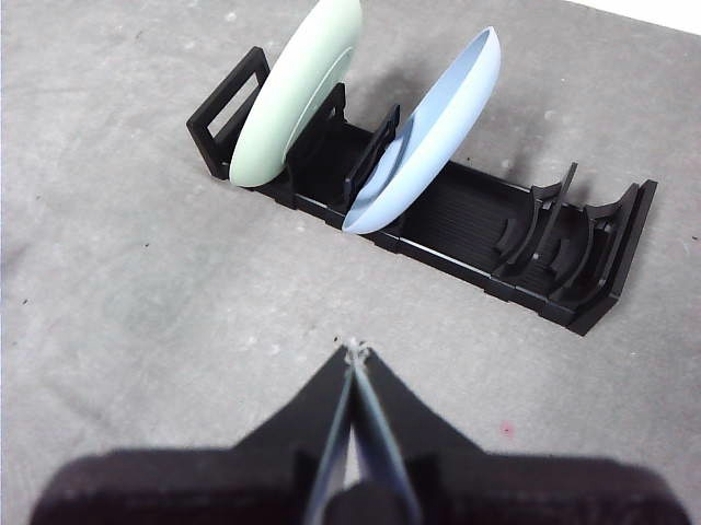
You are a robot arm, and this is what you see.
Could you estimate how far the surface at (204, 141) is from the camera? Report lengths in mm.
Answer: Somewhere near 481 millimeters.
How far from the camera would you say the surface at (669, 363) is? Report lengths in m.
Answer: 0.411 meters.
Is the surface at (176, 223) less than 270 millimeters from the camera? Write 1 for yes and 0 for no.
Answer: 0
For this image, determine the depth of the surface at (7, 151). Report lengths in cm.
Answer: The camera is 56.0 centimeters from the surface at (7, 151).
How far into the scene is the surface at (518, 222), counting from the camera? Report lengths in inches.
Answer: Somewhere near 18.3 inches.
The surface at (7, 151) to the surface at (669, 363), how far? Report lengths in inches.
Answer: Roughly 27.7 inches.
